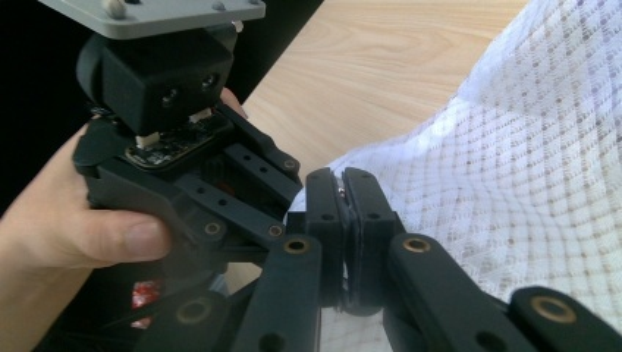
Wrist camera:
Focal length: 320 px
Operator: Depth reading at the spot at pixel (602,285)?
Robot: approximately 10.5 centimeters
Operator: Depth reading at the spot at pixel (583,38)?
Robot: approximately 14.1 centimeters
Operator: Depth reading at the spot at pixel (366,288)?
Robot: approximately 8.0 centimeters
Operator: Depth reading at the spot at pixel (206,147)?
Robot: approximately 14.0 centimeters
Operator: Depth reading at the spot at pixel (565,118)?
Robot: approximately 14.3 centimeters
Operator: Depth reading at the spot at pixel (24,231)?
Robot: approximately 14.9 centimeters
